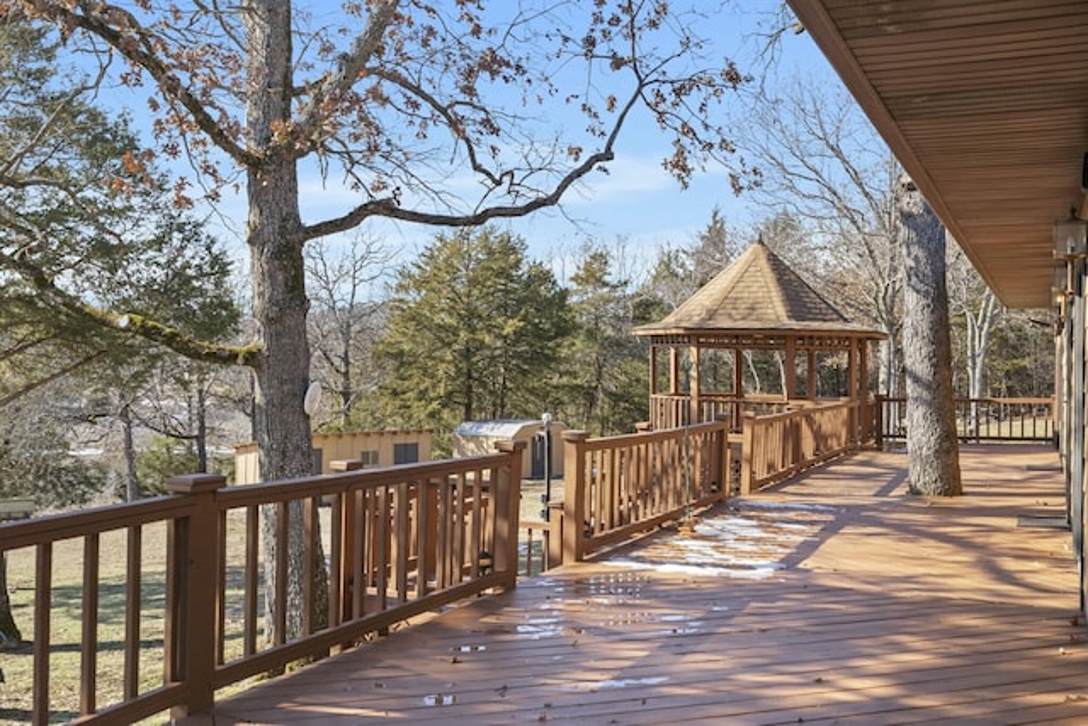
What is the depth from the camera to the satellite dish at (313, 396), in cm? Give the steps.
Edges: (318, 381), (307, 415)
Actual span across the view ≈ 39.2 cm
Apparent span = √((318 - 307)² + (415 - 381)²) = 36 px
Focal length ≈ 920 px
Distance = focal length · actual span / apparent span = 920 · 39.2 / 36 = 1001.8 cm
